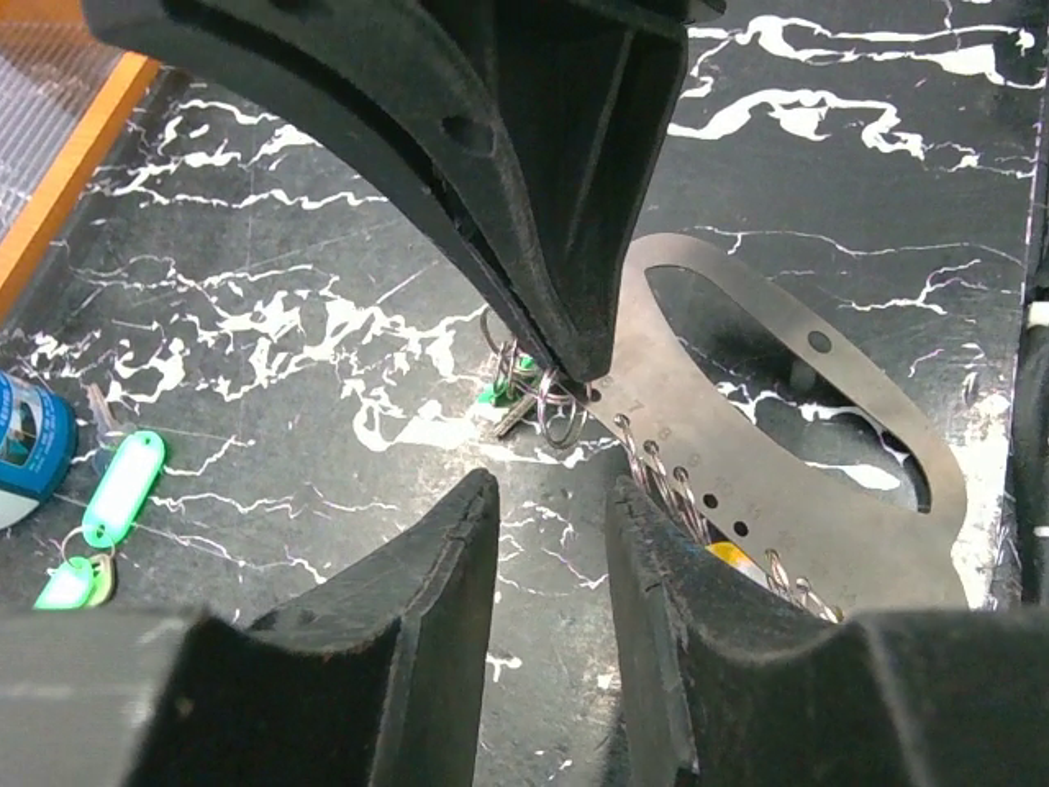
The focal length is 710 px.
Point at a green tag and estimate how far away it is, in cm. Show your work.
Pixel: (136, 463)
Opposite edges: (95, 547), (152, 432)
Size in pixels = √((152 − 95)² + (547 − 432)²) = 128 px
Actual size ≈ 4.9 cm
Depth = focal length × actual size ÷ size in pixels = 710 × 4.9 ÷ 128 = 27.2 cm
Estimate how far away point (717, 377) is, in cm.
23.6
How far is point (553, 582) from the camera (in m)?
0.22
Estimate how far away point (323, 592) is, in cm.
8.3
